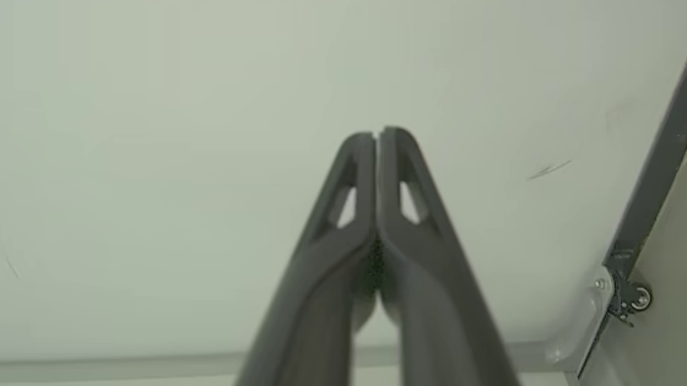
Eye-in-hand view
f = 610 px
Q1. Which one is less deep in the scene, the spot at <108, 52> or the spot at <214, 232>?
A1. Closer: the spot at <108, 52>

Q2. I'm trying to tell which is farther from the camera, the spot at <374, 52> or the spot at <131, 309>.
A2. The spot at <131, 309>, I'd say.

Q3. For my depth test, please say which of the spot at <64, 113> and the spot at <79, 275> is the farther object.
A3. The spot at <79, 275> is deeper.

